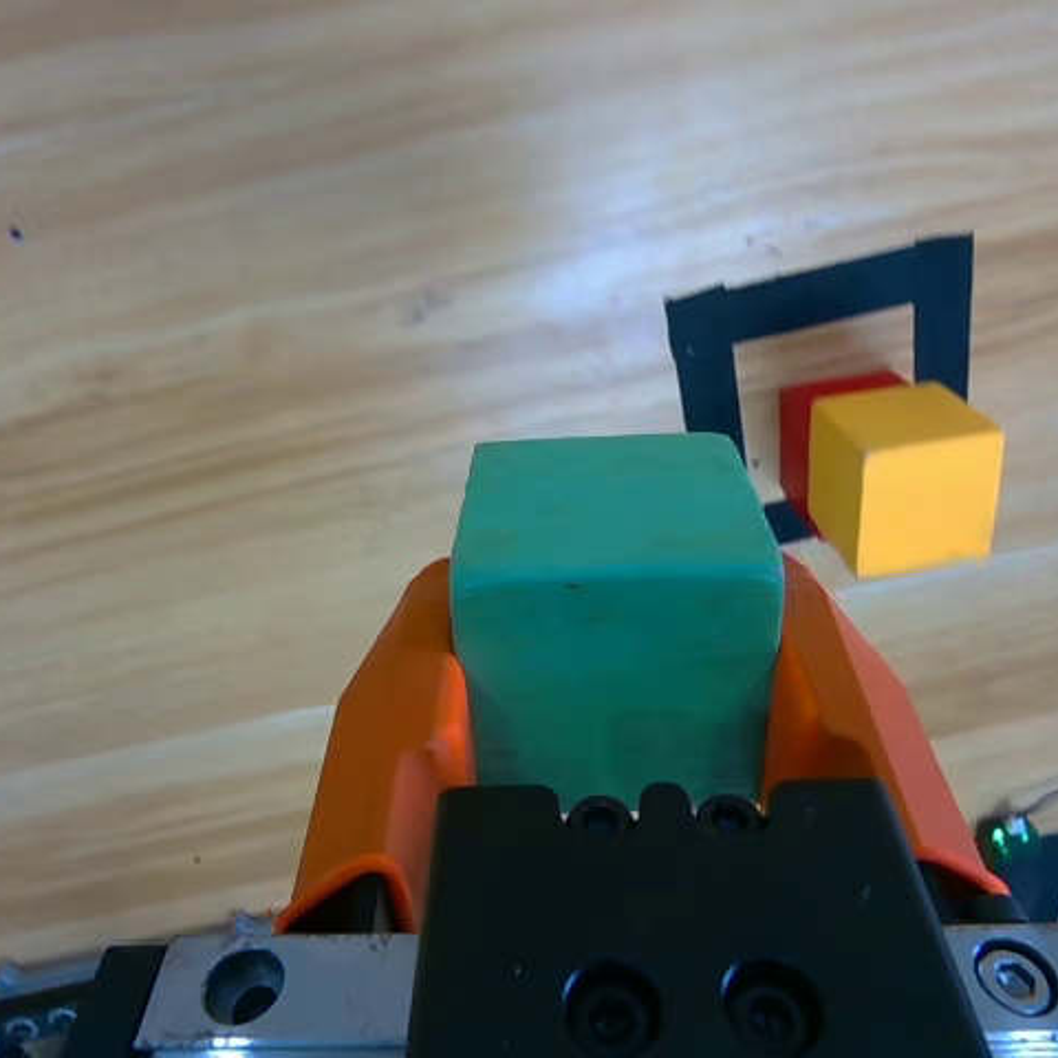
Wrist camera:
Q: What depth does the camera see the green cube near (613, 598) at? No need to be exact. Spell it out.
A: one hundred six millimetres
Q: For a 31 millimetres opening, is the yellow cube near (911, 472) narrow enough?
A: no
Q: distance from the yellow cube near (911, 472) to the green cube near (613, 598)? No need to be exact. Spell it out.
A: one hundred fifty-two millimetres
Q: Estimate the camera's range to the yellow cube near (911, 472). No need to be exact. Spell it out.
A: two hundred twenty-nine millimetres
